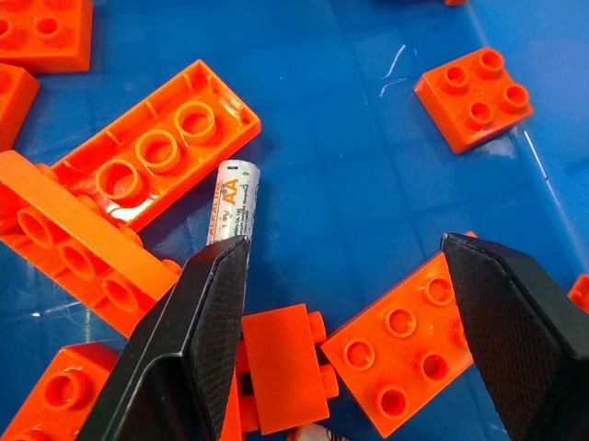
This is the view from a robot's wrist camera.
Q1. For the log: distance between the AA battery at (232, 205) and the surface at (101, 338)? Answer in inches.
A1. 2 in

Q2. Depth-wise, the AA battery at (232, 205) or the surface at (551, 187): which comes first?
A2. the AA battery at (232, 205)

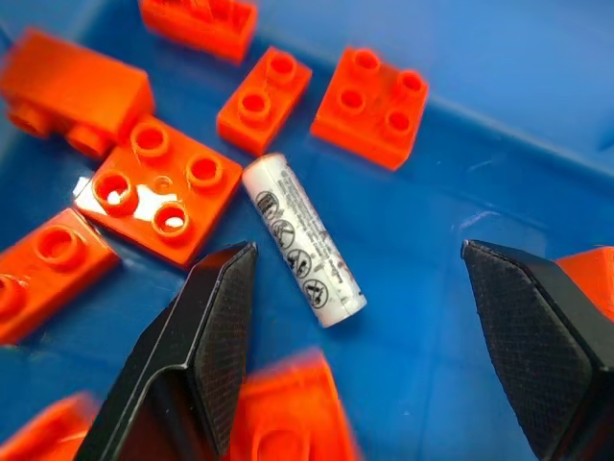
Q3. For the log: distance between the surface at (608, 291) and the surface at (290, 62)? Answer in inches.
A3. 5 in

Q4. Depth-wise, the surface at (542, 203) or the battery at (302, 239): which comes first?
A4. the battery at (302, 239)

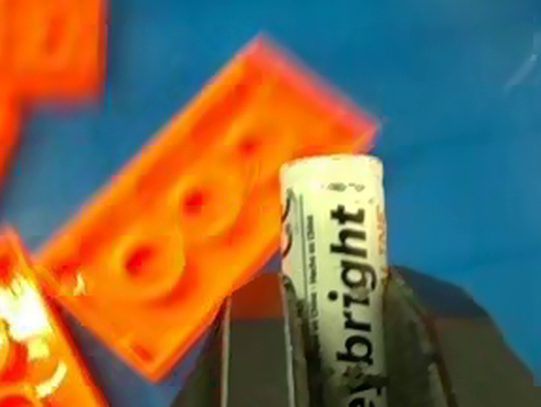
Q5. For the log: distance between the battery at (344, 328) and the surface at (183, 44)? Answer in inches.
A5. 4 in

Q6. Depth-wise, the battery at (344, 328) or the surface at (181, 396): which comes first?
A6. the surface at (181, 396)

